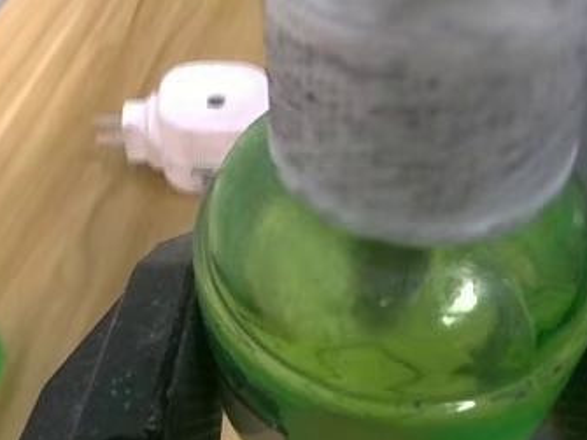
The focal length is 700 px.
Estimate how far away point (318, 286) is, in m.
0.06
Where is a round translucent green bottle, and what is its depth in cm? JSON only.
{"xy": [391, 374], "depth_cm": 5.9}
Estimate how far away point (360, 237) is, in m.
0.06
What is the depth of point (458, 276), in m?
0.06
